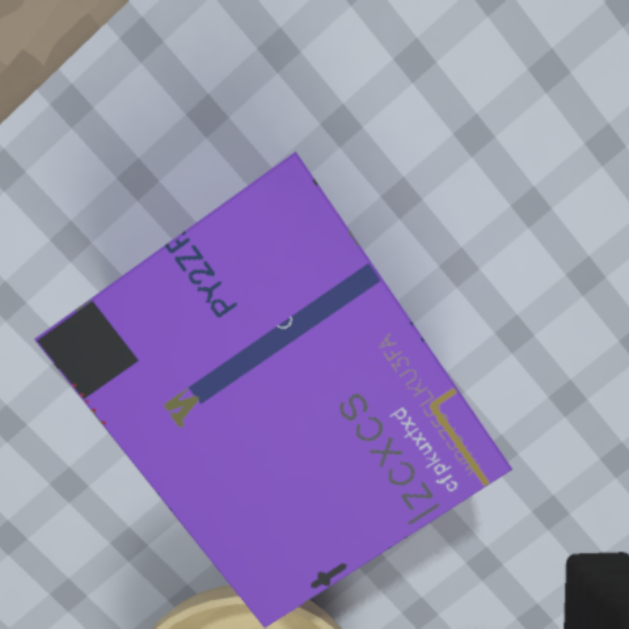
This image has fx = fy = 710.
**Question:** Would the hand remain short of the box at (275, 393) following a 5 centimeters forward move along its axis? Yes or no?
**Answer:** yes

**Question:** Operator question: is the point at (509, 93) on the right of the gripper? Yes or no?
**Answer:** yes

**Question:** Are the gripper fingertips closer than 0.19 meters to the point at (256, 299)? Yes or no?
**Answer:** yes

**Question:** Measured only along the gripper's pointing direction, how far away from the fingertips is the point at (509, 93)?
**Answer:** around 17.8 centimeters

